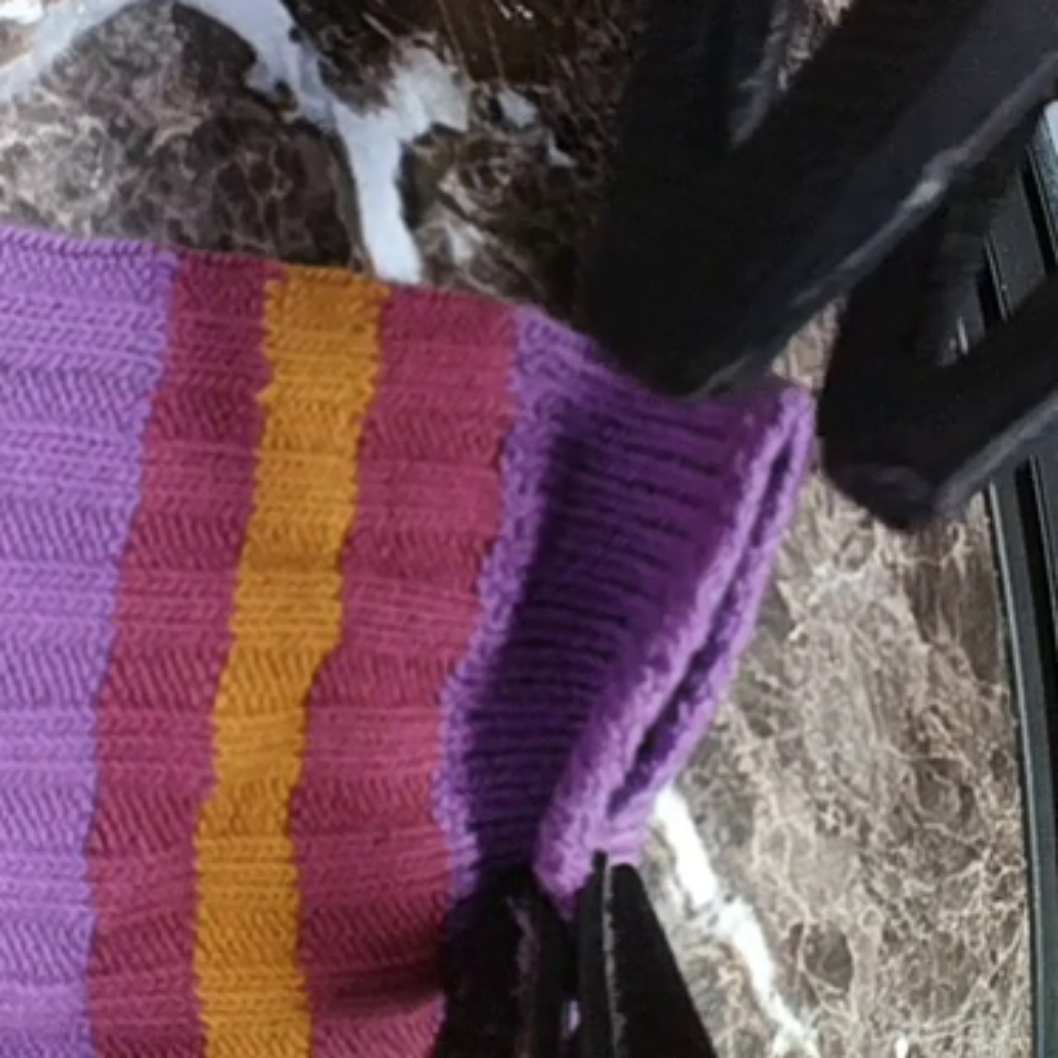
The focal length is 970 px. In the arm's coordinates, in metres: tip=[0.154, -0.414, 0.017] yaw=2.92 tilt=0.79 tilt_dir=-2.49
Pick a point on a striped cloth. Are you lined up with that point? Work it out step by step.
Striped cloth: pixel (159, 615)
Going straight down, the gripper lands at: (562, 901)
Error right in the picture ≈ -0.041 m
Error up in the picture ≈ 0.033 m
Picture right, in the arm's axes = (cos(yaw), sin(yaw)) = (cos(2.92), sin(2.92)) = (-0.976, 0.220)
Picture up, in the arm's axes = (-sin(yaw), cos(yaw)) = (-0.220, -0.976)
Move = error right · picture right + error up · picture up = -0.041 · (-0.976, 0.220) + 0.033 · (-0.220, -0.976) = (0.033, -0.041) m
New position = tip + move = (0.154, -0.414) + (0.033, -0.041) = (0.187, -0.455) m
Length of the move = √(0.033² + (-0.041)²) = 0.053 m
Lined up (within 0.02 m)? 0.053 ≥ 0.02, so no
